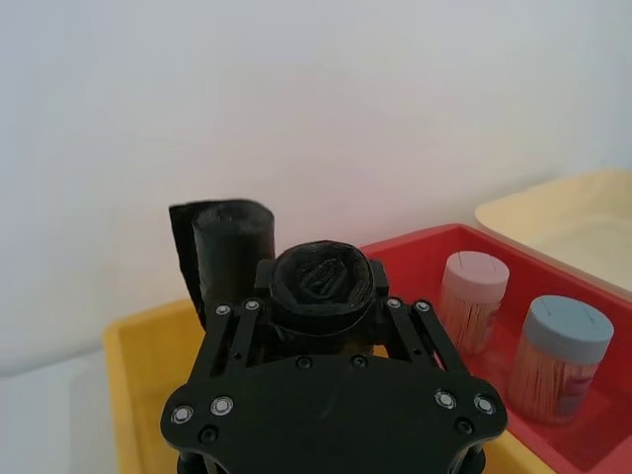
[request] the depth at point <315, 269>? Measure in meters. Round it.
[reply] ~0.16 meters
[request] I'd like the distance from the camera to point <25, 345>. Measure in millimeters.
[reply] ~311 millimeters
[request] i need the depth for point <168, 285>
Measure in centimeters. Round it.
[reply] ~35 centimeters
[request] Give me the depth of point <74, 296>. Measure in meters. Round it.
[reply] ~0.32 meters
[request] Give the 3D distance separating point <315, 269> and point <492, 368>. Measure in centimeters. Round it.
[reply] ~27 centimeters
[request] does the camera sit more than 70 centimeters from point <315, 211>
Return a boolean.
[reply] False
